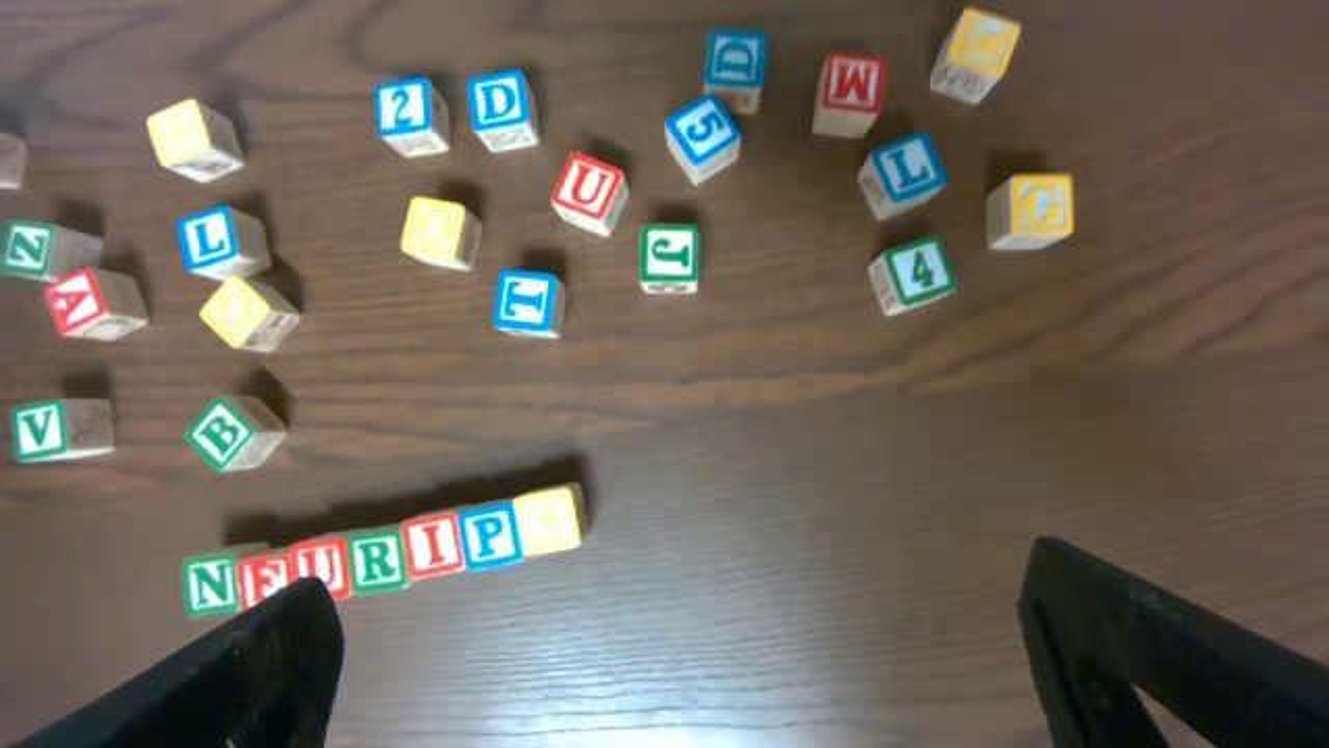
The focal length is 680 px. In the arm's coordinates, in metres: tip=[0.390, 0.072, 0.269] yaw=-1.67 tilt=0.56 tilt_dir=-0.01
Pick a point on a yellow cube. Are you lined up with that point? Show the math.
Yellow cube: at (551, 510)
Going straight down, the gripper lands at: (688, 502)
Gap right in the image ≈ -0.068 m
Gap up in the image ≈ -0.003 m
Image right, in the arm's axes = (cos(yaw), sin(yaw)) = (cos(-1.67), sin(-1.67)) = (-0.099, -0.995)
Image up, in the arm's axes = (-sin(yaw), cos(yaw)) = (0.995, -0.099)
Move = gap right * image right + gap up * image up = -0.068 * (-0.099, -0.995) + (-0.003) * (0.995, -0.099) = (0.004, 0.068) m
Target = tip + move = (0.390, 0.072) + (0.004, 0.068) = (0.394, 0.140) m
Distance to move = sqrt(0.004^2 + 0.068^2) = 0.068 m
Lined up (within 0.02 m)? 0.068 >= 0.02, so no
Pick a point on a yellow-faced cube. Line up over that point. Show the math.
Yellow-faced cube: at (441, 235)
Going straight down, the gripper lands at: (688, 502)
Gap right in the image ≈ -0.128 m
Gap up in the image ≈ 0.140 m
Image right, in the arm's axes = (cos(yaw), sin(yaw)) = (cos(-1.67), sin(-1.67)) = (-0.099, -0.995)
Image up, in the arm's axes = (-sin(yaw), cos(yaw)) = (0.995, -0.099)
Move = gap right * image right + gap up * image up = -0.128 * (-0.099, -0.995) + 0.140 * (0.995, -0.099) = (0.152, 0.114) m
Target = tip + move = (0.390, 0.072) + (0.152, 0.114) = (0.542, 0.186) m
Distance to move = sqrt(0.152^2 + 0.114^2) = 0.190 m
Lined up before the move (within 0.02 m)? 0.190 >= 0.02, so no
